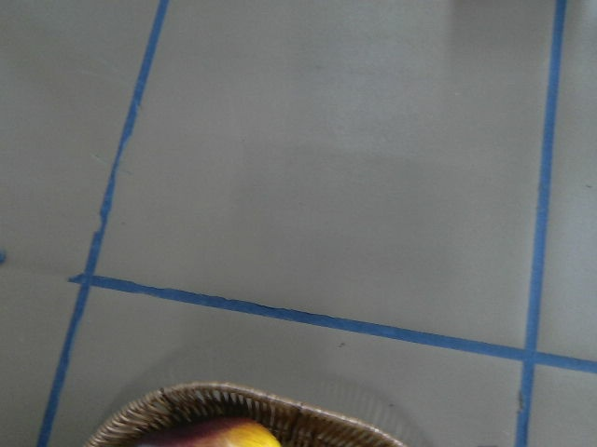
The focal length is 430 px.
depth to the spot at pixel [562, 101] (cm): 40.9
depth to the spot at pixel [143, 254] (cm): 40.4
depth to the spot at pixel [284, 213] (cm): 40.4
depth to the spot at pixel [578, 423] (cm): 35.8
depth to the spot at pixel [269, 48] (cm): 43.7
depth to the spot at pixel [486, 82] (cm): 41.7
